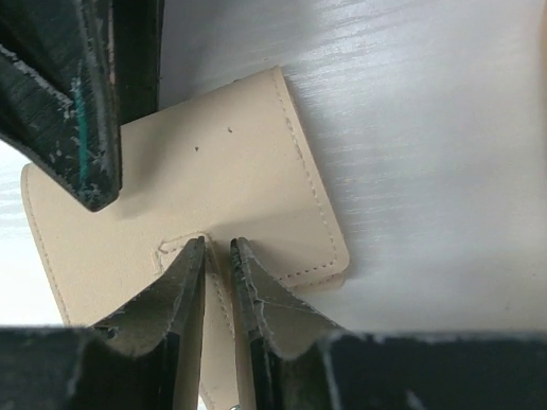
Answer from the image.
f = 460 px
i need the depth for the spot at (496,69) 15.0 cm
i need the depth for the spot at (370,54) 15.7 cm
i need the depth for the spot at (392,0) 15.4 cm
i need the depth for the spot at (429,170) 15.7 cm
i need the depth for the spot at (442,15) 15.2 cm
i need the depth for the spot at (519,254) 15.4 cm
